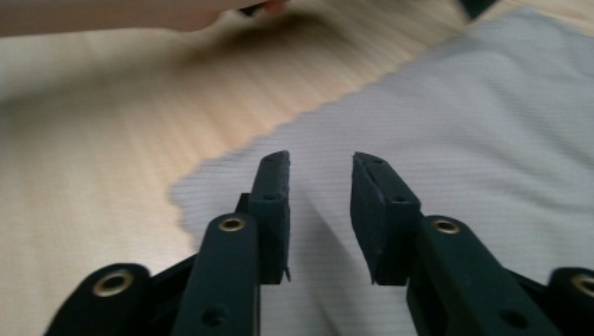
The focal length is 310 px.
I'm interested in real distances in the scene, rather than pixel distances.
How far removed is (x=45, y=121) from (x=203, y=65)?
9.2cm

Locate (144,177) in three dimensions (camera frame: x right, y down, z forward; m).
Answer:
(-0.072, 0.004, 0.143)

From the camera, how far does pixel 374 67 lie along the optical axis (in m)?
0.178

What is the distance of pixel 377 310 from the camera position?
107mm

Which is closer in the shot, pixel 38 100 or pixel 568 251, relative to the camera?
pixel 568 251

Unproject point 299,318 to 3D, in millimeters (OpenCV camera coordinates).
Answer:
(1, 53, 107)

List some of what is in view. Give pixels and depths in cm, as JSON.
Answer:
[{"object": "cloth", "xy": [456, 119], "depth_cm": 15.4}]

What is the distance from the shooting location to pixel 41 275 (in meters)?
0.120

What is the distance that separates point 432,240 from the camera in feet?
0.207

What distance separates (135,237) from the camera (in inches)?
4.99

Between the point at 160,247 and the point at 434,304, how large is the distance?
0.105 m

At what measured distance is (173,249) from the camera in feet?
0.403

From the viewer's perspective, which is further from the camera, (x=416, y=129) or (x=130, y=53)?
(x=130, y=53)

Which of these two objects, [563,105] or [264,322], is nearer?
[264,322]

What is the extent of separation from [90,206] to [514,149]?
197mm

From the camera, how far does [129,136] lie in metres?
0.158

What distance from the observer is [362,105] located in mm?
162

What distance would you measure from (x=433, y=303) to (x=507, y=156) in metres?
0.110
